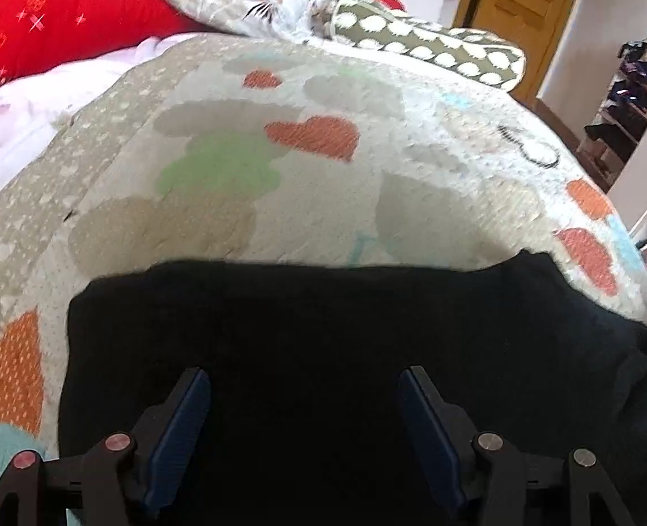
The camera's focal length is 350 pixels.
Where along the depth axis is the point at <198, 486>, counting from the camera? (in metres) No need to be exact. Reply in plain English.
Roughly 0.10 meters.
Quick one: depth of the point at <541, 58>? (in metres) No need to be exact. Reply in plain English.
2.23 meters or so.
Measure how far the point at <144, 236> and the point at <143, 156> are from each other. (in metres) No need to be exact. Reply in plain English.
I get 0.10 meters.
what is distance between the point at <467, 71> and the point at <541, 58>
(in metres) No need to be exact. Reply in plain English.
2.73 meters
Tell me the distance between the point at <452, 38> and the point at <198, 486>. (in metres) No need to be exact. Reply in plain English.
That's roughly 0.75 meters.
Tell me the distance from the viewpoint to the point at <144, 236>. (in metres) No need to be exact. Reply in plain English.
Roughly 0.21 meters from the viewpoint.
